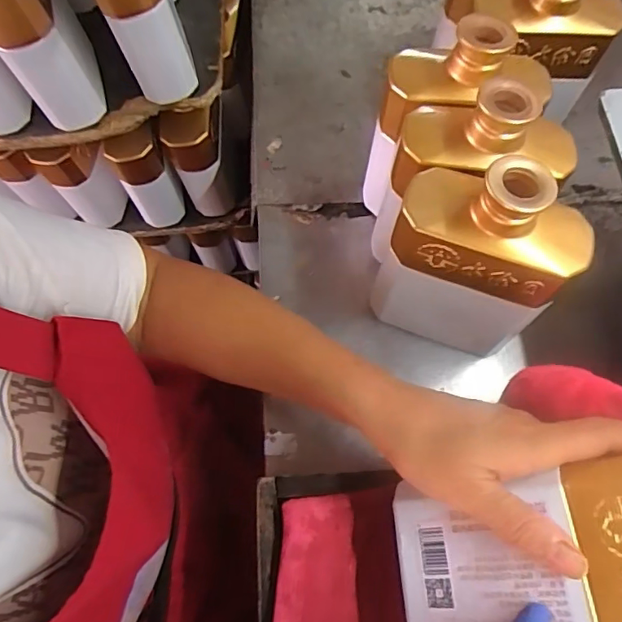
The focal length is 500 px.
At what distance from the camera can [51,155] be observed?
0.520 metres

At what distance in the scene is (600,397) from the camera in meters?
0.289

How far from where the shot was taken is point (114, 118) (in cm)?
48.0

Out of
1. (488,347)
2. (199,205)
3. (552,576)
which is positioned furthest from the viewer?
(199,205)

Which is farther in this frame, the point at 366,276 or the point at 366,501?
the point at 366,276

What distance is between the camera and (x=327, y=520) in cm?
30.9

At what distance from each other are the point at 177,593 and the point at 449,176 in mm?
368

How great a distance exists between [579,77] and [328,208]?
0.226 meters

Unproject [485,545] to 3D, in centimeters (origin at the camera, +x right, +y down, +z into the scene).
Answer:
(8.8, 11.8, 25.4)

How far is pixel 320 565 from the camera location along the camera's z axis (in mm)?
300

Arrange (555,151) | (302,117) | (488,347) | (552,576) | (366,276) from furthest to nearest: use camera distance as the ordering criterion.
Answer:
(302,117)
(366,276)
(488,347)
(555,151)
(552,576)

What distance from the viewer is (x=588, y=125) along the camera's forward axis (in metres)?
0.496

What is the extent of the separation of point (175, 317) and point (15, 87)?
0.970 ft

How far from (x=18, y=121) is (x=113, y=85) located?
0.560ft

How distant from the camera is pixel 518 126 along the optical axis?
300 mm

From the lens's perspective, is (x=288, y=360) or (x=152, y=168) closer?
(x=288, y=360)

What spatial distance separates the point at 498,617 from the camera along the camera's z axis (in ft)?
0.793

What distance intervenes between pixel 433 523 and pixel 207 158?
0.434 m

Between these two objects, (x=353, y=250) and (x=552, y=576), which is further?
(x=353, y=250)

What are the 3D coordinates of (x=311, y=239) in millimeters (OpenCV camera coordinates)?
(0, -63, 448)

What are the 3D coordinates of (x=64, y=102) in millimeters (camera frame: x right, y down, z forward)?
(-220, -186, 451)

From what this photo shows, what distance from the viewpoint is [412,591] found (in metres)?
0.264

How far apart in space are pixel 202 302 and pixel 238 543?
24.7cm
